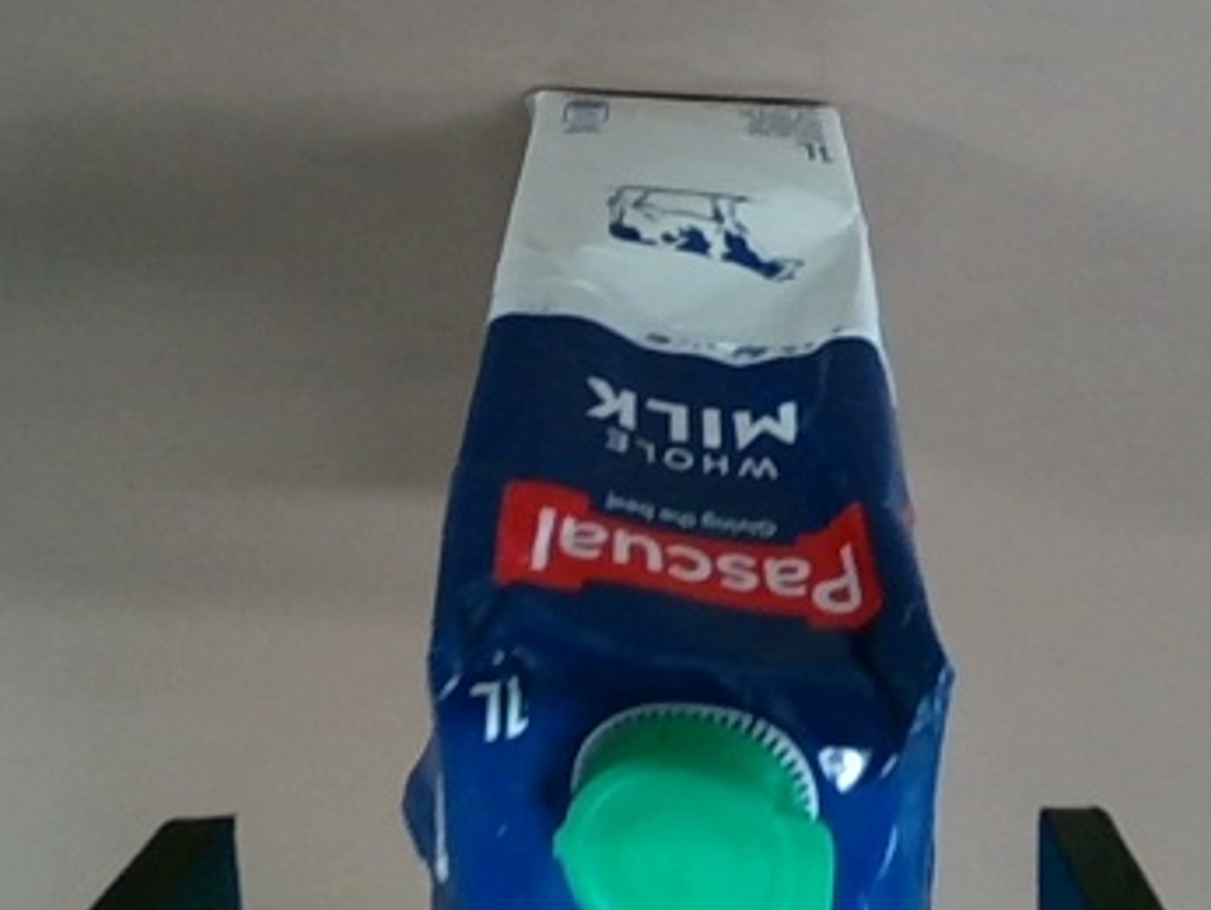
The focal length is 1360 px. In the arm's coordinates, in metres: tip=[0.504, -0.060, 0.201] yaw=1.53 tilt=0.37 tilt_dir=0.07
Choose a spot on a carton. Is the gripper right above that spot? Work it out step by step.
Carton: at (677, 617)
Going straight down, the gripper lands at: (640, 834)
Gap right in the image ≈ 0.005 m
Gap up in the image ≈ 0.014 m
Image right, in the arm's axes = (cos(yaw), sin(yaw)) = (cos(1.53), sin(1.53)) = (0.041, 0.999)
Image up, in the arm's axes = (-sin(yaw), cos(yaw)) = (-0.999, 0.041)
Move = gap right * image right + gap up * image up = 0.005 * (0.041, 0.999) + 0.014 * (-0.999, 0.041) = (-0.014, 0.006) m
Target = tip + move = (0.504, -0.060) + (-0.014, 0.006) = (0.490, -0.054) m
Distance to move = sqrt((-0.014)^2 + 0.006^2) = 0.015 m
Lined up (within 0.02 m)? 0.015 < 0.02, so yes
